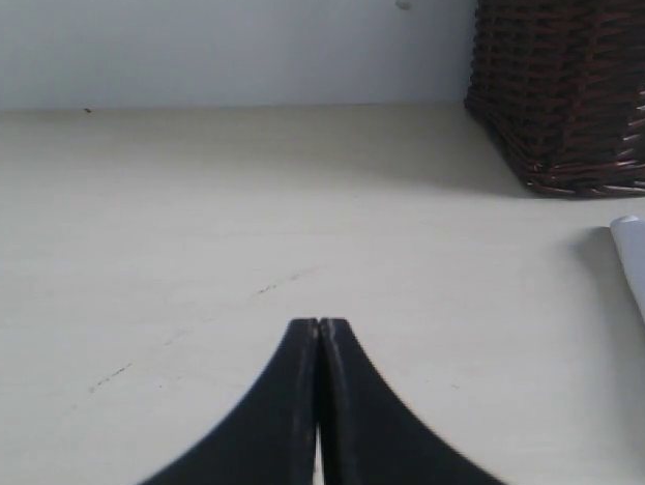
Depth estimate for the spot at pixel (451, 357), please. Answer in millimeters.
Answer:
Approximately 332 millimeters.
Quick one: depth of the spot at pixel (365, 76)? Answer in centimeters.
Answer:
It's about 64.7 centimeters away.
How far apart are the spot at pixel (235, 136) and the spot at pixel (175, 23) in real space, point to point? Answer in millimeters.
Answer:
They're about 151 millimeters apart.
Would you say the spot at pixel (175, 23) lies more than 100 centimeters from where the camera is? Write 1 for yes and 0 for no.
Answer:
0
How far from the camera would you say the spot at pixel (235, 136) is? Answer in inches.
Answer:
Around 23.0 inches.
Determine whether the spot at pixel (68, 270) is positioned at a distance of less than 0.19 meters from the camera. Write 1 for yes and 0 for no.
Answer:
0
